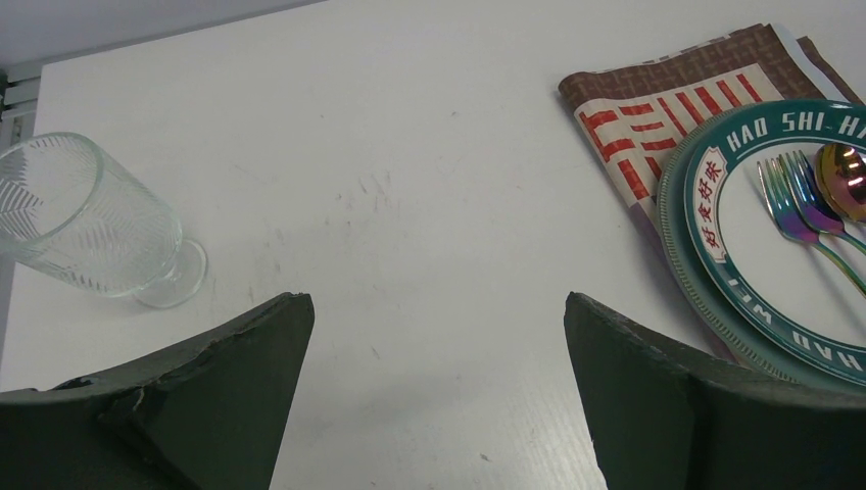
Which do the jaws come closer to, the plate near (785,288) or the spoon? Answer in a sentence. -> I'd say the plate.
